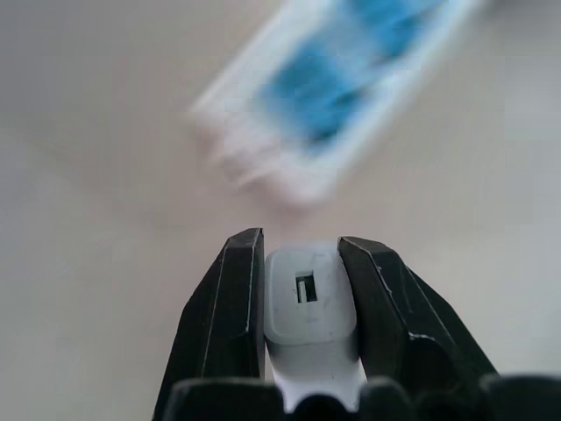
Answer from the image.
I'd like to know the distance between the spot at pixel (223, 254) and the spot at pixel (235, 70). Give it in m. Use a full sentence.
A straight line from the spot at pixel (223, 254) to the spot at pixel (235, 70) would be 0.077 metres long.
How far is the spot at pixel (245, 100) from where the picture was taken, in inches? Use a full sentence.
In this image, the depth of the spot at pixel (245, 100) is roughly 5.1 inches.
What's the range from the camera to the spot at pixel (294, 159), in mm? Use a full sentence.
Along the camera's viewing axis, the spot at pixel (294, 159) is 140 millimetres out.
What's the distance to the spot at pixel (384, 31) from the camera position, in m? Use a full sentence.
The range from the camera to the spot at pixel (384, 31) is 0.145 metres.
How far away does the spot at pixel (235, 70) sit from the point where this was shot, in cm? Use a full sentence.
In this image, the depth of the spot at pixel (235, 70) is roughly 12.7 centimetres.
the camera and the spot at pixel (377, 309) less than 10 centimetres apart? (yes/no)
yes
